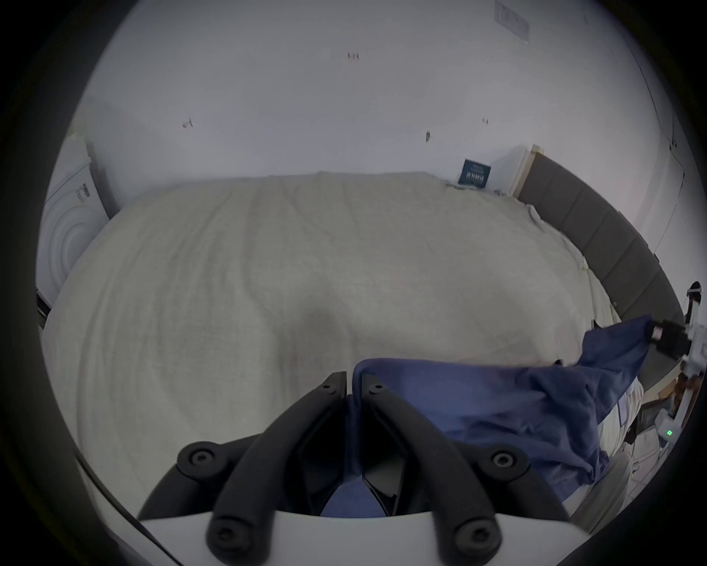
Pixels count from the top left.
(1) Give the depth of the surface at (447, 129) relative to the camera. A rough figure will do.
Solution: 67 cm.
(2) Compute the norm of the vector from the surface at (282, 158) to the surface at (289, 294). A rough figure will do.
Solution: 66 cm.
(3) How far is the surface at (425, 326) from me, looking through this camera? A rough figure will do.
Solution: 31 cm.
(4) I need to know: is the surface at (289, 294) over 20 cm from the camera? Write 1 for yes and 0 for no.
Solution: 1
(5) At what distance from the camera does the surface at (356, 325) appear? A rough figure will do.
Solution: 30 cm.
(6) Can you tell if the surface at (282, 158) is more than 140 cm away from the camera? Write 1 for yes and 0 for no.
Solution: 0
